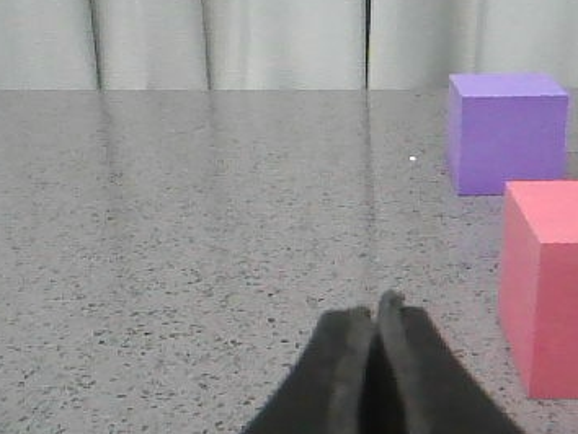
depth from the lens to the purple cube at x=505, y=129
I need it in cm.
44.5
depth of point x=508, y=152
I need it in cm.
45.0
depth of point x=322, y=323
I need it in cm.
11.4
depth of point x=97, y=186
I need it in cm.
50.3
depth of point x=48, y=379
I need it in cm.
30.8
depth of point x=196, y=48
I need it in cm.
71.4
